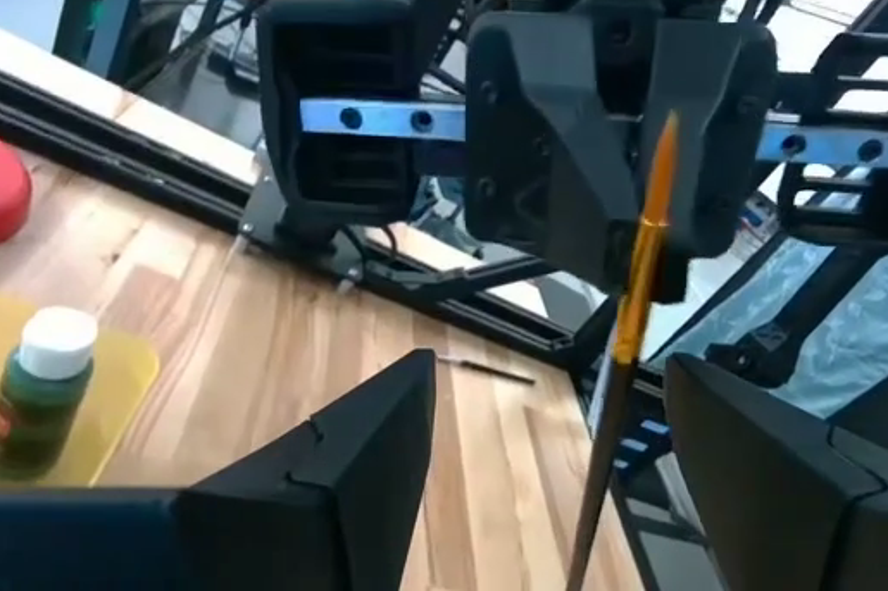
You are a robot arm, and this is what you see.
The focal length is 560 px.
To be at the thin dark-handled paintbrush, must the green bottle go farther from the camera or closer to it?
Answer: closer
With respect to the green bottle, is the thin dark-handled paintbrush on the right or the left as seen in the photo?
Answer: right
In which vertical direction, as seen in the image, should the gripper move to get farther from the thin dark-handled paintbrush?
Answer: down
